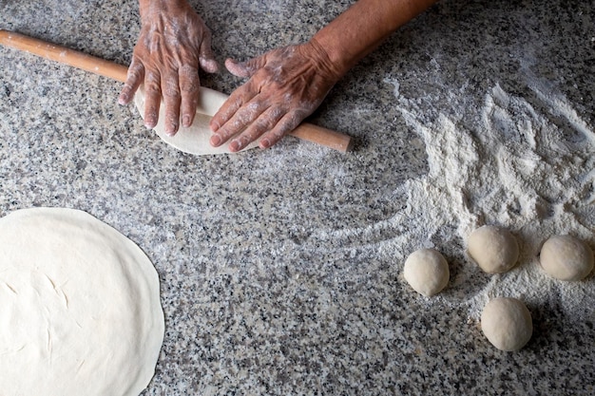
The distance from the flattened dough piece near (198, 126) to the small dough ball near (507, 324) is 20 inches.
Looking through the camera, the small dough ball near (507, 324) is about 42 inches away.
The flattened dough piece near (198, 126) appears at a camera distance of 47 inches.
The depth of the point at (566, 243) is 43 inches.
From the viewpoint of this photo, the point at (360, 47) is 46 inches away.
The point at (448, 254) lies at roughly 44 inches from the camera.
The estimated distance from the point at (566, 243) to the point at (448, 254) is 6 inches.
